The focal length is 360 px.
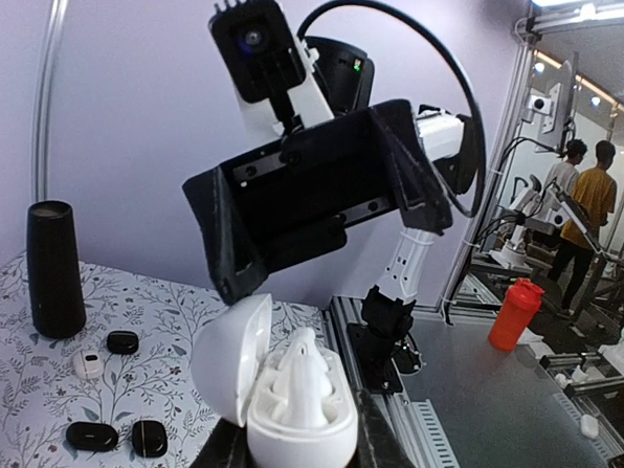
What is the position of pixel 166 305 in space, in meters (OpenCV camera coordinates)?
(-0.280, 0.140, 0.646)

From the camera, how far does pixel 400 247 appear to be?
55.4 cm

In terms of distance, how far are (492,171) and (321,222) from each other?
2.288 feet

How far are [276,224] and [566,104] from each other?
0.702 m

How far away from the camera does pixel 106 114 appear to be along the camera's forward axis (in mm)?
633

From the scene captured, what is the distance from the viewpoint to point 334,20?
1.967 ft

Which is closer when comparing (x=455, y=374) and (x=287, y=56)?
(x=287, y=56)

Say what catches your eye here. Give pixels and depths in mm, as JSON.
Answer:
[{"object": "white case", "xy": [309, 422], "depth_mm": 63}, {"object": "table", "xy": [10, 397], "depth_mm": 328}, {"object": "black cylinder", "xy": [54, 270], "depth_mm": 428}, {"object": "white ridge", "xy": [304, 366], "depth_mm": 80}]

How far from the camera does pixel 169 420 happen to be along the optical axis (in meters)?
0.407

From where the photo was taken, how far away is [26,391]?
0.350 meters

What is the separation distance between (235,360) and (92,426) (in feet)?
1.365

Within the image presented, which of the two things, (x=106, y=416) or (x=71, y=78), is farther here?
(x=71, y=78)

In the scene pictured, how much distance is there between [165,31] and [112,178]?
33.0 centimetres

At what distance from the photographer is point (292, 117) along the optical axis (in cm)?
18.9

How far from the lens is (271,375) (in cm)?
8.0

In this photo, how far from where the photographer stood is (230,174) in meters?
0.194

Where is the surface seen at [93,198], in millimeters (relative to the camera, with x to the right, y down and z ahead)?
(-489, -77, 696)

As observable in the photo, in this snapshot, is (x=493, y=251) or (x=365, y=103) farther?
(x=493, y=251)
